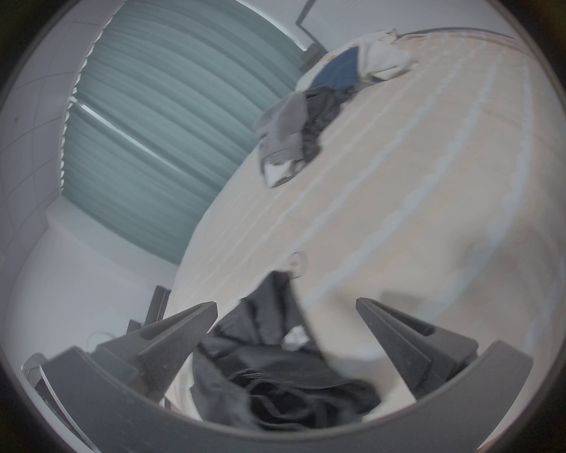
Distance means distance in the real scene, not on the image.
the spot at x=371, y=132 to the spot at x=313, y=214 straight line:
0.17 m
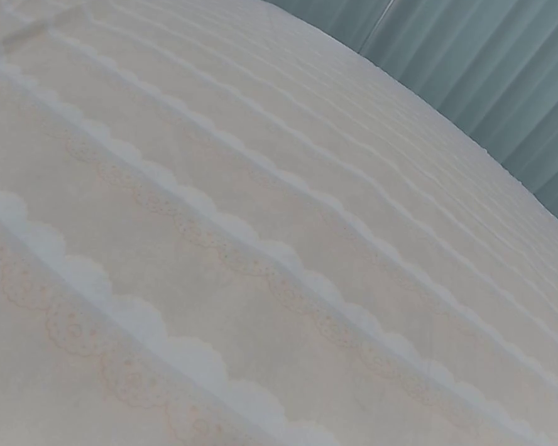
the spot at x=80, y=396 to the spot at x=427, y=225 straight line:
0.29 m
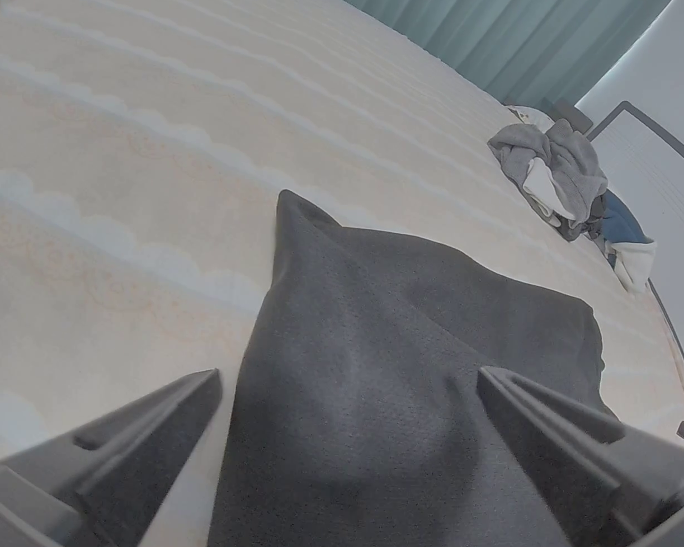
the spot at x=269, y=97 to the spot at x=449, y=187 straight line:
0.19 m
